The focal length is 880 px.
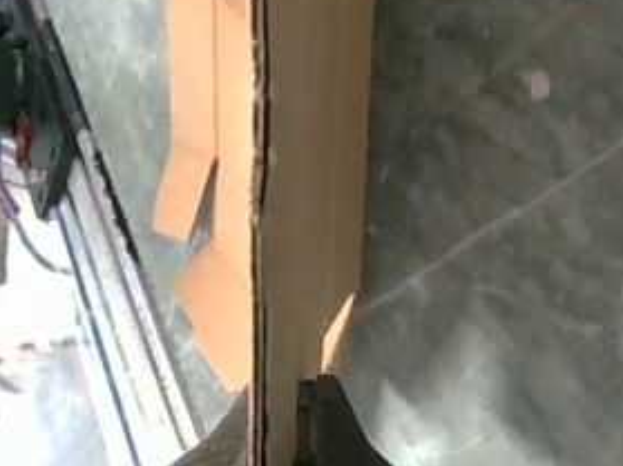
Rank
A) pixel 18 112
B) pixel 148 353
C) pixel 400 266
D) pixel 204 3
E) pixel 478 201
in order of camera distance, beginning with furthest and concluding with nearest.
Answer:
pixel 18 112
pixel 148 353
pixel 204 3
pixel 400 266
pixel 478 201

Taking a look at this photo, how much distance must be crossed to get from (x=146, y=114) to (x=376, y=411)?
23.1cm

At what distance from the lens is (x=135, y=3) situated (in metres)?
0.467

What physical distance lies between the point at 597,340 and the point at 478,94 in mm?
79

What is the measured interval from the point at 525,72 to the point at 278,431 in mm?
167

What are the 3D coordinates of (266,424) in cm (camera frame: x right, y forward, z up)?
(-0.5, 9.3, -2.1)

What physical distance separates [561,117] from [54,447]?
448 millimetres

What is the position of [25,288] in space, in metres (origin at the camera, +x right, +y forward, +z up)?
(-0.202, 0.626, -0.040)

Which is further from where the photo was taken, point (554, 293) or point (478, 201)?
point (478, 201)

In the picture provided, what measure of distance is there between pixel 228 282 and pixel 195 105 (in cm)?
7.7

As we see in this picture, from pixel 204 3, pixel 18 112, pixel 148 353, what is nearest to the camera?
pixel 204 3

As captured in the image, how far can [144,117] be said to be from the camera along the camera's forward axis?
0.453 m

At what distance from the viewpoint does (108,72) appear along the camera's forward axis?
1.634ft

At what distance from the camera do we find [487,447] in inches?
9.55

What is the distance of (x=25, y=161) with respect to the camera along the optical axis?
58.7 cm

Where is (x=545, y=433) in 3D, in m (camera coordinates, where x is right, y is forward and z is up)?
(0.061, 0.225, -0.053)

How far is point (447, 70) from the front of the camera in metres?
0.262

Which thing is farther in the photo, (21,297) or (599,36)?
(21,297)

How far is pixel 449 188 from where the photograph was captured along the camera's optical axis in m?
0.260

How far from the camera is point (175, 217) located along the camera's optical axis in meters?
0.396

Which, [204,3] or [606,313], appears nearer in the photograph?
[606,313]

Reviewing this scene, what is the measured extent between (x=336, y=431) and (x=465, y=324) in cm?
14.6

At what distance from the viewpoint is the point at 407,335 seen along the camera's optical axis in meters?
0.274
